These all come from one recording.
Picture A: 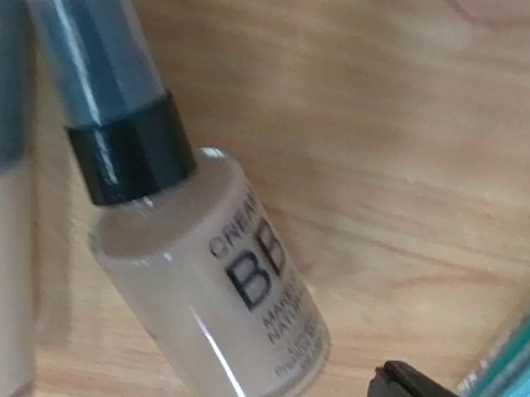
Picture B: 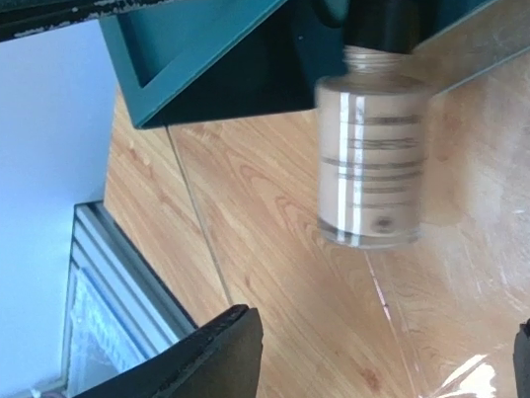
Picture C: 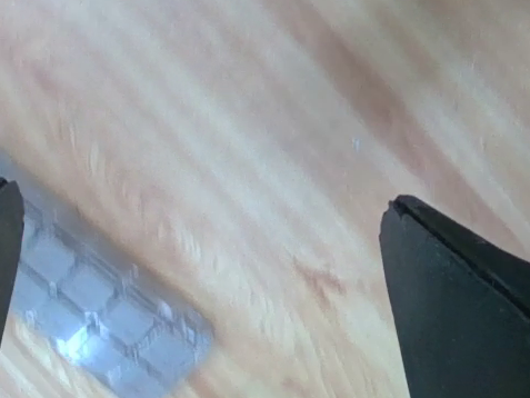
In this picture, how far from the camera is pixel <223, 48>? 10.4 inches.
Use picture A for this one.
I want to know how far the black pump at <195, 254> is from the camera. 5.8 inches.
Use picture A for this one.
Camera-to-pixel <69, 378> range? 8.7 inches.
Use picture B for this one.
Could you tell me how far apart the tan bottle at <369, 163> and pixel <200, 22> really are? 2.9 inches.
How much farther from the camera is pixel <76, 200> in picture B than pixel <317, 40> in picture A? 20.8 inches.
